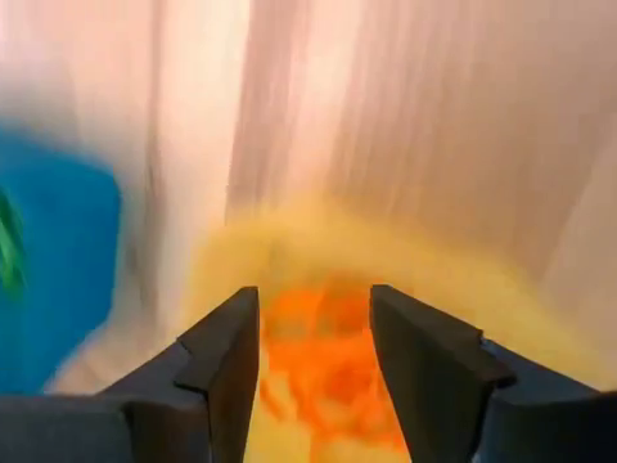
For this image, is the point at (463, 304) less than 400 millimeters away from the camera?
Answer: Yes
Depth of the surface at (510, 324) from the viewer? Roughly is fine. Tell me briefly.
Answer: The scene depth at the surface at (510, 324) is 187 millimeters.
what's the real distance the point at (463, 304) to the orange mass at (321, 372)
Roughly is fine. Answer in a sentence.
Answer: A string stretched from the point at (463, 304) to the orange mass at (321, 372) would measure 74 millimeters.
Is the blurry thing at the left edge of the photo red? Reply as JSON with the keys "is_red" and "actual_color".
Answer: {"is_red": false, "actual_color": "blue"}
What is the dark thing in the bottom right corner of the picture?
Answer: A gripper finger
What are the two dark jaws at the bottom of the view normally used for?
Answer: Grasping and holding objects
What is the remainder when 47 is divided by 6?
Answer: 5
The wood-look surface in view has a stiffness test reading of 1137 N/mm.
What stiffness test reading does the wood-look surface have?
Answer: Its stiffness test reading is 1137 N/mm.
Estimate the distance between the camera and the orange mass at (321, 372). Roughly is fine. Answer in a sentence.
Answer: The orange mass at (321, 372) is at a depth of 207 millimeters.
